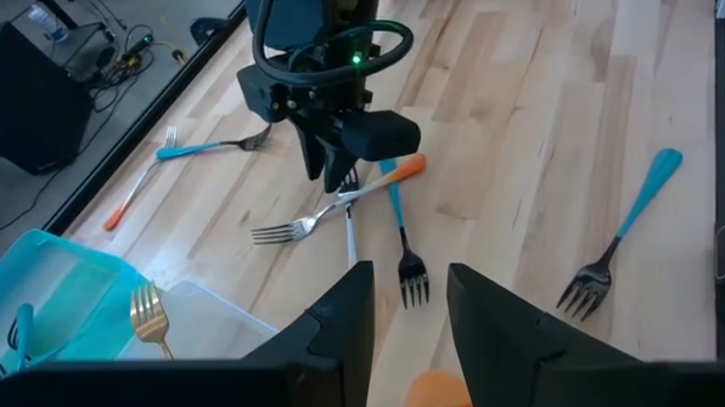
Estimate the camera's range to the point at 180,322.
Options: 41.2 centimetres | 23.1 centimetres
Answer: 41.2 centimetres
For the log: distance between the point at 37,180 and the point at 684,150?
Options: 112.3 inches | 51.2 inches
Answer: 112.3 inches
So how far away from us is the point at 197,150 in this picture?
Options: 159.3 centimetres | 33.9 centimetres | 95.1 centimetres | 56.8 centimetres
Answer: 56.8 centimetres
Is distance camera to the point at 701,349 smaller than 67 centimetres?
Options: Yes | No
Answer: Yes
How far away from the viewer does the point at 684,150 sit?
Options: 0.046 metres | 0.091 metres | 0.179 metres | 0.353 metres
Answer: 0.353 metres
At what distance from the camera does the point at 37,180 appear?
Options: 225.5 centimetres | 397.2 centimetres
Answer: 225.5 centimetres
